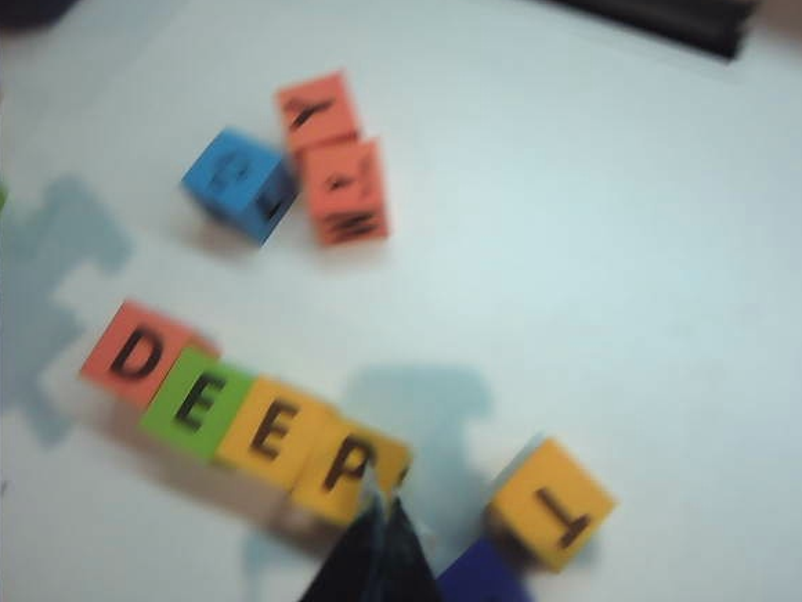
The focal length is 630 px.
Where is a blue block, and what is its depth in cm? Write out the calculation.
Pixel: (239, 180)
Edge pixels: (203, 152), (284, 212)
Apparent size = √((284 - 203)² + (212 - 152)²) = 101 px
Physical size ≈ 6.7 cm
Depth = focal length × physical size / apparent size = 630 × 6.7 / 101 = 41.8 cm
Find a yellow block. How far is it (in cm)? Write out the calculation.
Pixel: (551, 504)
Edge pixels: (520, 538), (585, 471)
Apparent size = √((585 - 520)² + (538 - 471)²) = 93 px
Physical size ≈ 5.1 cm
Depth = focal length × physical size / apparent size = 630 × 5.1 / 93 = 34.5 cm
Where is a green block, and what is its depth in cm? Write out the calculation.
Pixel: (203, 390)
Edge pixels: (162, 383), (232, 420)
Apparent size = √((232 - 162)² + (420 - 383)²) = 79 px
Physical size ≈ 4.8 cm
Depth = focal length × physical size / apparent size = 630 × 4.8 / 79 = 38.3 cm
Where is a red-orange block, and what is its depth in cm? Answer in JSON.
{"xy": [141, 342], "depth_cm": 38.0}
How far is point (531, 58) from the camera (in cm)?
51.4
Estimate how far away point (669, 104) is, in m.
0.49
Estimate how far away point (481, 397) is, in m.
0.41
